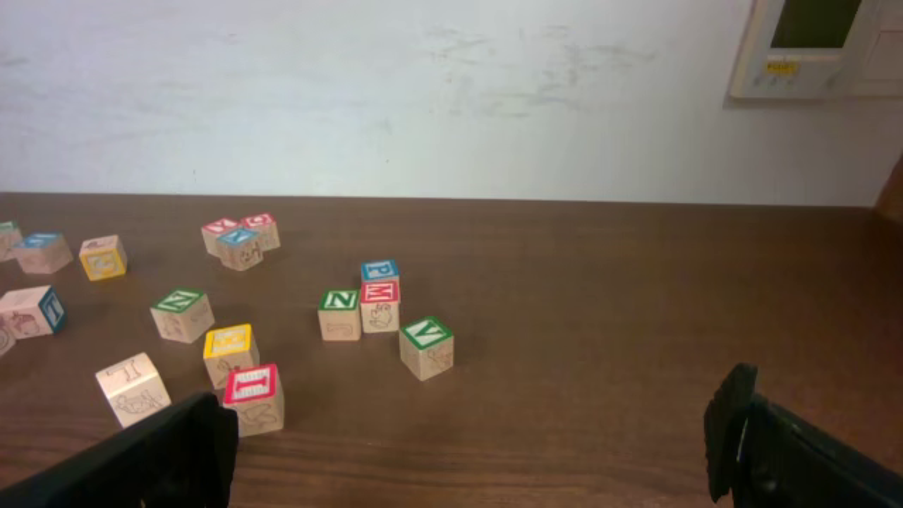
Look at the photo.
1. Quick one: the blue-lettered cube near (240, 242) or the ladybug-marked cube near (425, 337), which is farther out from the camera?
The blue-lettered cube
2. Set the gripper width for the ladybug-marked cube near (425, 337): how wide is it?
4.2 centimetres
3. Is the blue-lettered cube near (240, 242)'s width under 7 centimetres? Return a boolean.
True
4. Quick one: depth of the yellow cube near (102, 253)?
43.9 centimetres
